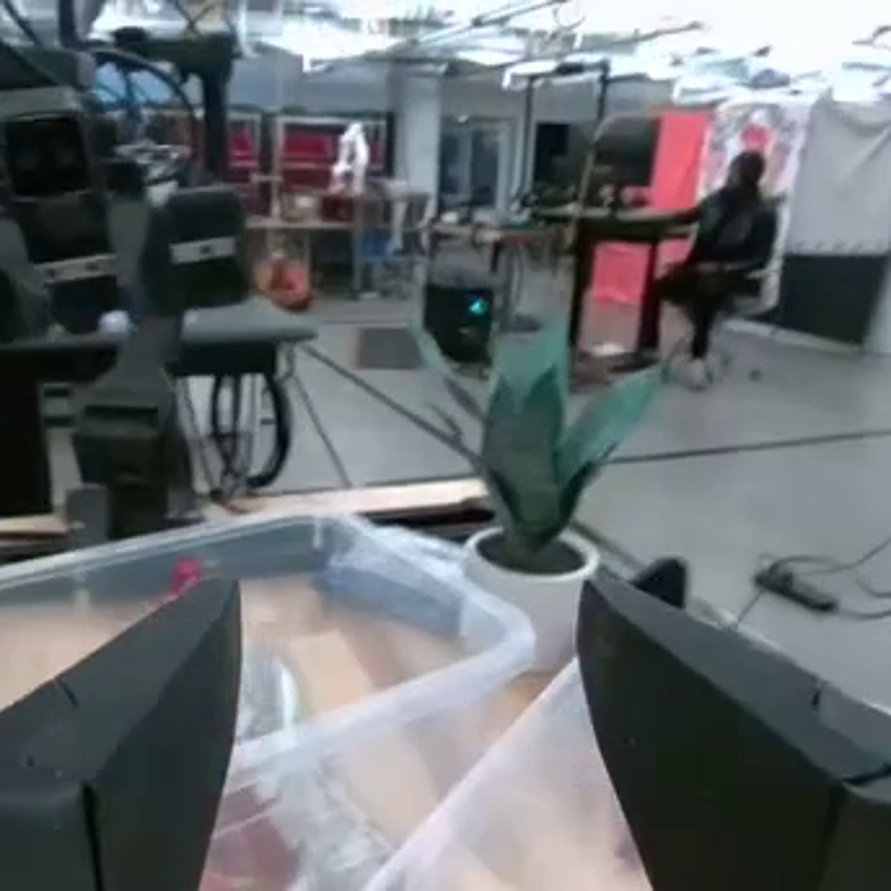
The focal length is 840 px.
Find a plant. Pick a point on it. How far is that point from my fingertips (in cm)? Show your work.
Where the fingertips would meet: at (419, 615), depth ≈ 10.9 cm
Plant: at (540, 457), depth ≈ 56.8 cm
Forward = object depth - fingertip depth = 56.8 - 10.9 = 45.9 cm
Right of the fingertips ≈ 12.6 cm
Down from the fingertips ≈ -2.9 cm
Total distance = √(forward² + right² + down²) = √(45.9² + 12.6² + (-2.9)²) = 47.7 cm
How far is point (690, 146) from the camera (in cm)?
534.5
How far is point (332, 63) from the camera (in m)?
5.21
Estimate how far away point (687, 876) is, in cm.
7.9
